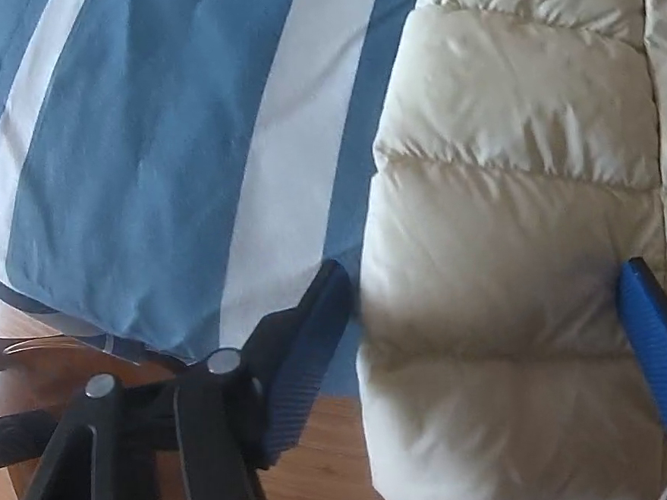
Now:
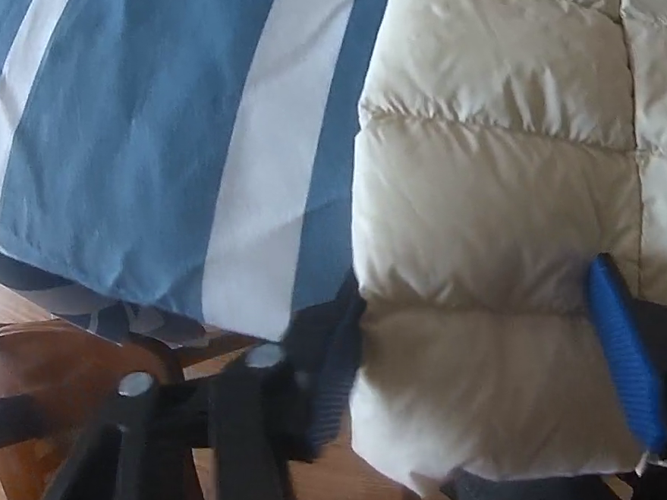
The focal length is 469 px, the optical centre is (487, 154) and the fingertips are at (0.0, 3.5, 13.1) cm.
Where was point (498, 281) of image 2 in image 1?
[519, 329]
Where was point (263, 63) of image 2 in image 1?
[273, 101]
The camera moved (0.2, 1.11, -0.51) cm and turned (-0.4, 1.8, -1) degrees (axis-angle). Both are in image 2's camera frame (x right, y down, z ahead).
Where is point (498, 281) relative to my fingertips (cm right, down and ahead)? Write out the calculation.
Match in image 1: (519, 329)
Lens distortion: too large to triangulate
Depth ≈ 10.3 cm
Right of the camera = (x - centre x) × depth / focal length = (498 - 487) × 10.3 / 469 = 0.2 cm
Down from the camera = (y - centre y) × depth / focal length = (281 - 154) × 10.3 / 469 = 2.8 cm
Offset = (right, down, depth) - fingertips = (0.2, 2.8, 10.3) - (0.0, 3.5, 13.1) = (0.2, -0.7, -2.8) cm
Between the fingers? maybe
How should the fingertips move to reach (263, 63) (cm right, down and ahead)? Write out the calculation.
Match in image 1: (273, 101)
Lens distortion: too large to triangulate
Depth ≈ 14.2 cm
Right of the camera ≈ -7.5 cm
Down from the camera ≈ -3.1 cm
Offset = (right, down, depth) - fingertips = (-7.5, -3.1, 14.2) - (0.0, 3.5, 13.1) = (-7.5, -6.6, 1.1) cm
Between the fingers? no
